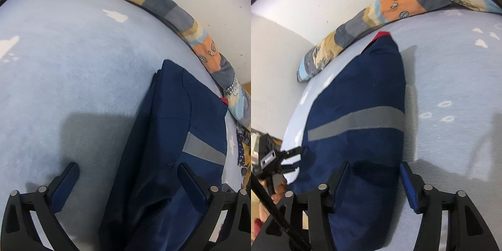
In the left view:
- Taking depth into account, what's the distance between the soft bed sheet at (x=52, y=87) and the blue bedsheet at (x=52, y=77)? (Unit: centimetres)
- 1.4 centimetres.
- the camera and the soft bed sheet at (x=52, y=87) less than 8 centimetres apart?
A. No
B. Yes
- A
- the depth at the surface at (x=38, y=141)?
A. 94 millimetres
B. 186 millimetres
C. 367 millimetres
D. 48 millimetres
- A
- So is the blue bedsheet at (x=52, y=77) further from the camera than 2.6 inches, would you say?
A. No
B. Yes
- B
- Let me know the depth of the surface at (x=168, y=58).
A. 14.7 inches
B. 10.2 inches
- B
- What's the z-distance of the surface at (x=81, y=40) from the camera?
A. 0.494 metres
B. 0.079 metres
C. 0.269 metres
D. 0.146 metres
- D
